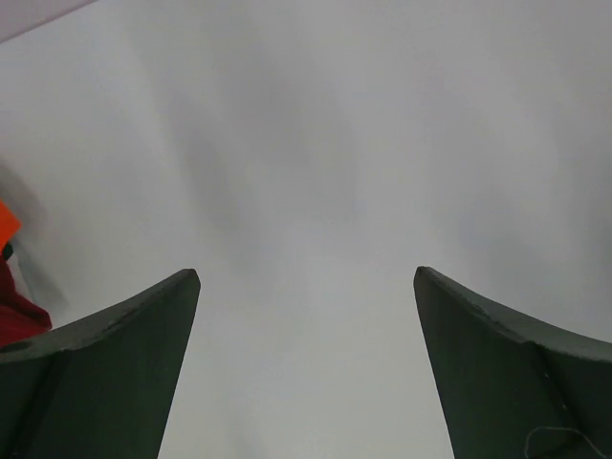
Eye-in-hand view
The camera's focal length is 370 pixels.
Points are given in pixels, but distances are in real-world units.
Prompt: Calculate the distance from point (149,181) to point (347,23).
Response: Around 0.223 metres.

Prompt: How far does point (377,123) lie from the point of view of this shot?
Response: Around 0.329 metres.

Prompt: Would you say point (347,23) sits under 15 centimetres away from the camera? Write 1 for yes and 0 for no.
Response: 0

